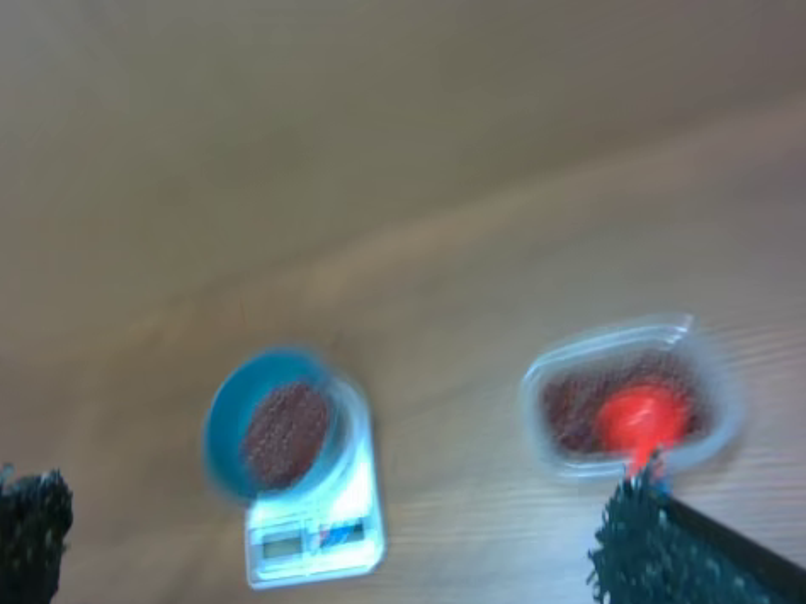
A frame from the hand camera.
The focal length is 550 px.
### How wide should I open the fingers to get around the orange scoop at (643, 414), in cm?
Close to 7.6 cm.

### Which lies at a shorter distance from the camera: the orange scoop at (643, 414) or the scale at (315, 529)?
The orange scoop.

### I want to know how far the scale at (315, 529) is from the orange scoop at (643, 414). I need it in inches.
They're about 13.7 in apart.

